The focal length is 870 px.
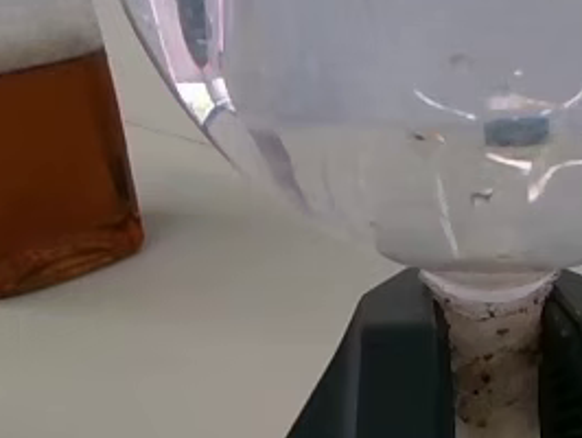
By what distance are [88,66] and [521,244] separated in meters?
0.21

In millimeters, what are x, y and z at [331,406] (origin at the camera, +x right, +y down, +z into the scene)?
(3, 15, 70)

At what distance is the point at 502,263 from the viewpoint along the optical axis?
0.08 meters

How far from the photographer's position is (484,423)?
0.277 feet

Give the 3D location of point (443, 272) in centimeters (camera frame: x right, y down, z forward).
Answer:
(1.4, 0.5, 7.9)

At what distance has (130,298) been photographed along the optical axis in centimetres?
26.4

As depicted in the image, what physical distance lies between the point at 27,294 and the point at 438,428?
0.23m

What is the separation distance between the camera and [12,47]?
24.9cm

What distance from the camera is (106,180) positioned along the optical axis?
27.3cm

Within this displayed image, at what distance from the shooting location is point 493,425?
0.09 m

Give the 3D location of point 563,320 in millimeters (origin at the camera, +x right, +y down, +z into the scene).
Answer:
(25, 9, 76)

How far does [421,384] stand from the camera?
6.9 centimetres

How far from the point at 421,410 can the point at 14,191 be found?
0.711 ft

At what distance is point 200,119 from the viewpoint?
0.261ft

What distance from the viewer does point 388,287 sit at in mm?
84
